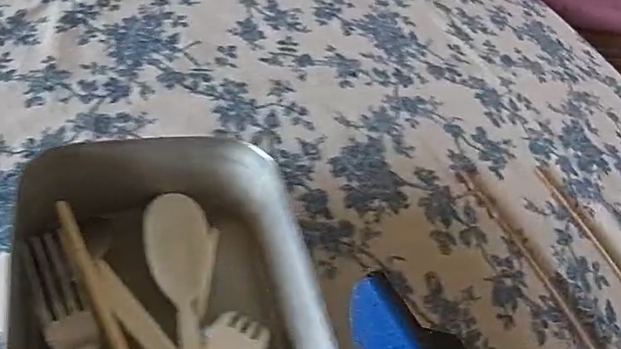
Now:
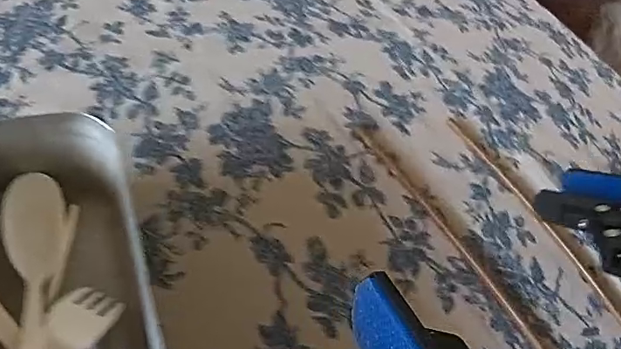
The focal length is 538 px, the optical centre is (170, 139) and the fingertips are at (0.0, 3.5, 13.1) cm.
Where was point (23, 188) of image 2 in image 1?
[163, 208]
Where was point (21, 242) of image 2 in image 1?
[165, 263]
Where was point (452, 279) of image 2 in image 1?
[544, 316]
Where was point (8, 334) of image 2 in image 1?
out of view
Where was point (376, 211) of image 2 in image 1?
[480, 250]
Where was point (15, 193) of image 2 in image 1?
[155, 212]
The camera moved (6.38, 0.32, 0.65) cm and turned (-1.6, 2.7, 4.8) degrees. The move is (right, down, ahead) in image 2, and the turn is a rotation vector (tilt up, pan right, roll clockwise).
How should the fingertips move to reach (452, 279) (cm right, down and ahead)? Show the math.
Same point in image 1: (544, 316)
Lens distortion: too large to triangulate
Estimated depth ≈ 25.4 cm
Right of the camera ≈ 15.2 cm
Down from the camera ≈ 7.5 cm
Offset = (right, down, depth) − fingertips = (15.2, 7.5, 25.4) − (0.0, 3.5, 13.1) = (15.2, 4.0, 12.3) cm
Between the fingers? no
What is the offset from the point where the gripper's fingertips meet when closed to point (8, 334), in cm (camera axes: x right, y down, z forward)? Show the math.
Same point in image 1: out of view, so can't triangulate
Estimated depth ≈ 20.9 cm
Right of the camera ≈ -6.9 cm
Down from the camera ≈ 8.2 cm
Offset = (right, down, depth) − fingertips = (-6.9, 8.2, 20.9) − (0.0, 3.5, 13.1) = (-6.9, 4.7, 7.8) cm
Between the fingers? no
